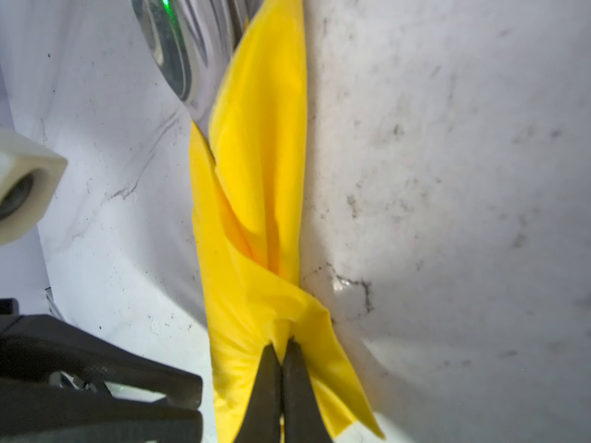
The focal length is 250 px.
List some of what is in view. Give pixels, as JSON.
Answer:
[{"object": "silver spoon bowl", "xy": [175, 50]}, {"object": "napkin", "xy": [259, 192]}]

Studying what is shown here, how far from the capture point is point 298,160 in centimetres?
7.9

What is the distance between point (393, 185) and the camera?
0.230 ft

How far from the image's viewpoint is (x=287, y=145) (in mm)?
77

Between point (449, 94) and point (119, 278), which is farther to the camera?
point (119, 278)

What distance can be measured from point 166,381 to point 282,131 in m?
0.11

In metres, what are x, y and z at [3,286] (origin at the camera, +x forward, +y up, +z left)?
(0.435, -0.115, 0.549)

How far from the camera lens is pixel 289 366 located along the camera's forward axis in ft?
0.26

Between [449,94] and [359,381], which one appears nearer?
[449,94]

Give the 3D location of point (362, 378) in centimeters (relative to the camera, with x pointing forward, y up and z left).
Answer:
(9.0, -5.1, -2.3)

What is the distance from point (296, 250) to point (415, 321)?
4.1 centimetres

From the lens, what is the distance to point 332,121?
0.244 feet

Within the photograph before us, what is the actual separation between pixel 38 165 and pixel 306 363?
0.11 m

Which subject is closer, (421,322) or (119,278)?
(421,322)

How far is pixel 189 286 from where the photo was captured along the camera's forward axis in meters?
0.14

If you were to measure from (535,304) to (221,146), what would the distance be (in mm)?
90

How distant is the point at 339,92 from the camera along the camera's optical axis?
0.234ft

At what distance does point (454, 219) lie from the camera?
0.212 feet
